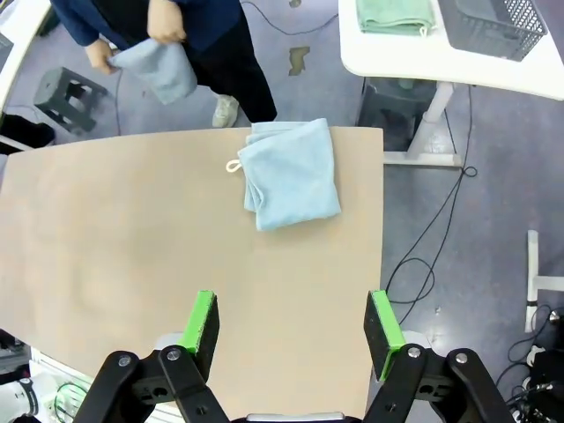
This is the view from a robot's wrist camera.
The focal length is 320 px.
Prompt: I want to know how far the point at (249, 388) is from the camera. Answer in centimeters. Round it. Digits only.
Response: 55

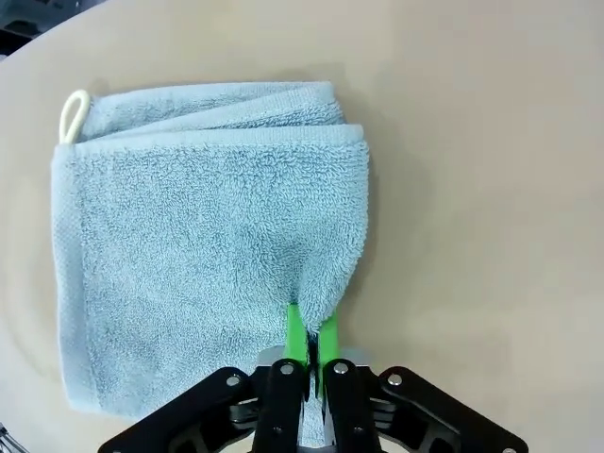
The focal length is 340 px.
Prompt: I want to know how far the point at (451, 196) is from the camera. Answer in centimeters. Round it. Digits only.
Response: 14

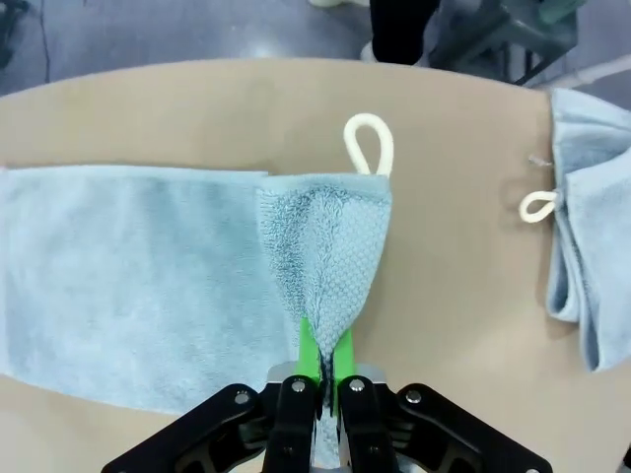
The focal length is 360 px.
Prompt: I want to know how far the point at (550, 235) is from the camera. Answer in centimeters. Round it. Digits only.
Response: 23

